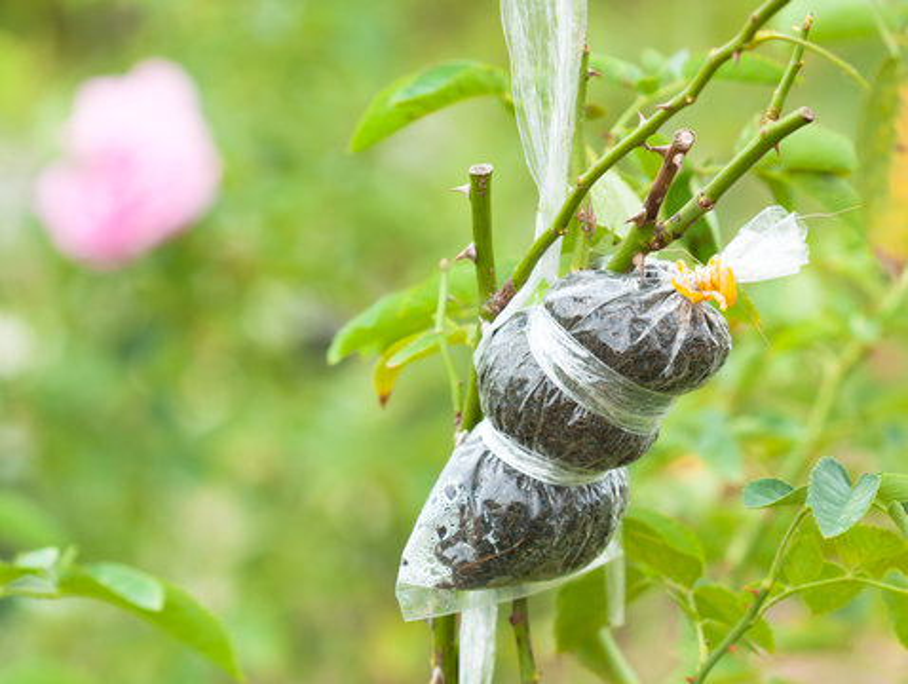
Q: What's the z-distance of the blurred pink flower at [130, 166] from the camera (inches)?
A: 24.9
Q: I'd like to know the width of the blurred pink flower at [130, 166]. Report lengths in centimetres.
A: 8.0
